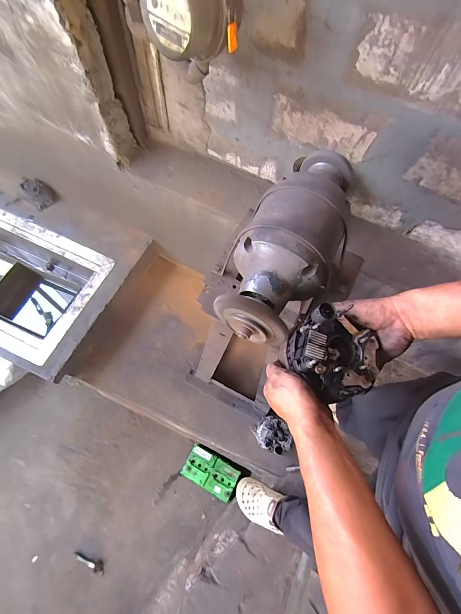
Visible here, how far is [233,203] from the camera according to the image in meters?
1.096

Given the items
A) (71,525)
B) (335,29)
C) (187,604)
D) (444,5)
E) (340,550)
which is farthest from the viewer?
(71,525)

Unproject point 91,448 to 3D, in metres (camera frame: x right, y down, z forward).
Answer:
(-0.856, 0.868, 1.922)

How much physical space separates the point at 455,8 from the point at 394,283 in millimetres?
632

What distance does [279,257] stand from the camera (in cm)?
48.3

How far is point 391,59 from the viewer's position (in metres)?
0.698

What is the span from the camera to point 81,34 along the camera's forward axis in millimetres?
794

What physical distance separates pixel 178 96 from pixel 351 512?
1.136m

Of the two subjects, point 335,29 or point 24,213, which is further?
point 24,213

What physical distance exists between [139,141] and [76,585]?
7.178 ft

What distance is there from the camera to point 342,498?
1.117ft

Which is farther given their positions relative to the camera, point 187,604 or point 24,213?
point 24,213

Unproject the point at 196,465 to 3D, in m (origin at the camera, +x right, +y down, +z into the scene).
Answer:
(-0.186, 0.875, 1.731)

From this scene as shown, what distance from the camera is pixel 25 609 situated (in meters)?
1.578

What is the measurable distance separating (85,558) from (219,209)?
77.21 inches

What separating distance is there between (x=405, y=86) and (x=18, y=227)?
1576 millimetres

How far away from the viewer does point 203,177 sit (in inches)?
44.97

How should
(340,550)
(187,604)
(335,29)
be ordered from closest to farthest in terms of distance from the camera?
1. (340,550)
2. (335,29)
3. (187,604)

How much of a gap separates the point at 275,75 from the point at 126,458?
203.6cm

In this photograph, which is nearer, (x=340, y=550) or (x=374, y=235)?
(x=340, y=550)

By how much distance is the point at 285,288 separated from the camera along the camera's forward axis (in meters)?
0.499

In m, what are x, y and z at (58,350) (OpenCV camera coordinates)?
(-0.685, 0.173, 1.245)

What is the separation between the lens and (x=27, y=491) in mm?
1819
